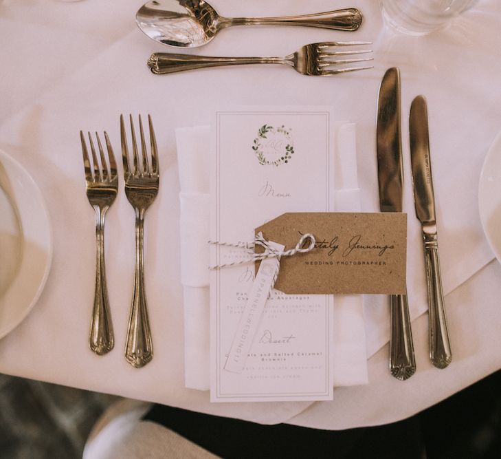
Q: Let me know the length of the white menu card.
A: 221 mm
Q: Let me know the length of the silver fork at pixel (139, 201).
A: 197 mm
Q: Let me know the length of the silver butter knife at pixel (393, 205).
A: 246 mm
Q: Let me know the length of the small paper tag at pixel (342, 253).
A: 113 mm
